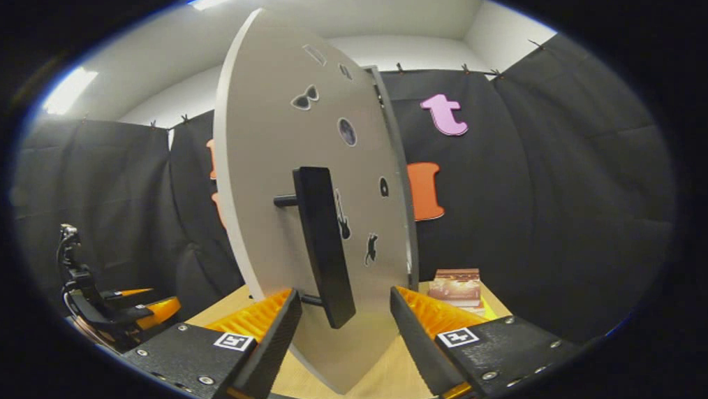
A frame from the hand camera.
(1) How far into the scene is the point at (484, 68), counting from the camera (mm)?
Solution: Approx. 1494 mm
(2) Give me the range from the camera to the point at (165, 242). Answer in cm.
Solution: Approx. 93.3 cm
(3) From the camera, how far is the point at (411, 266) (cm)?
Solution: Approx. 47.4 cm
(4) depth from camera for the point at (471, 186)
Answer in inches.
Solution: Approx. 38.5 in
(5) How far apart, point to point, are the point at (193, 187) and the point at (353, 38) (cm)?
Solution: Approx. 198.4 cm
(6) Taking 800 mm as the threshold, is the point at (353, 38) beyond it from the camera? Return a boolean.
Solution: True
